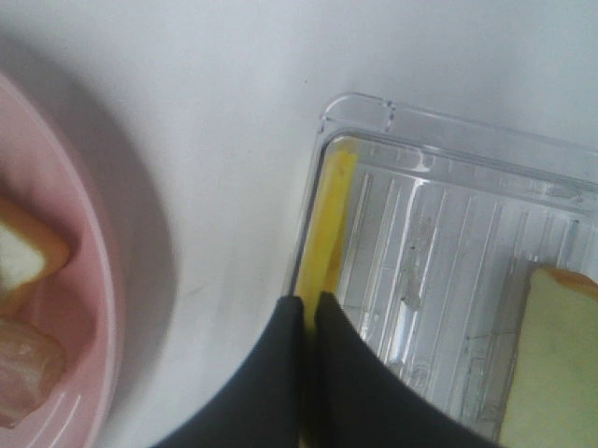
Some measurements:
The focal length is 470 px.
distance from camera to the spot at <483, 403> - 19.8 cm
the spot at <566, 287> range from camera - 17.2 cm
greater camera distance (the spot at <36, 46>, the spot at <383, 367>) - The spot at <36, 46>
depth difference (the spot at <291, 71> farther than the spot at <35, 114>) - 4.1 cm
